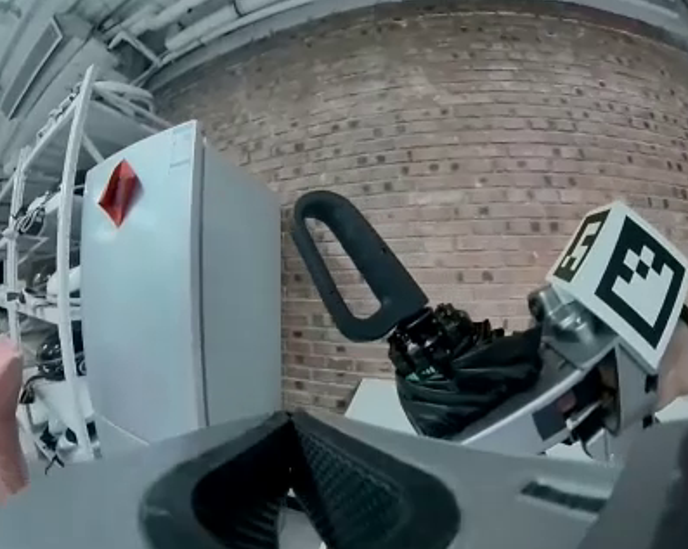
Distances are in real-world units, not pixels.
[INFO] dist pixel x=491, y=350 to pixel x=468, y=414: 4cm
[INFO] white cabinet (x, y): x=170, y=293
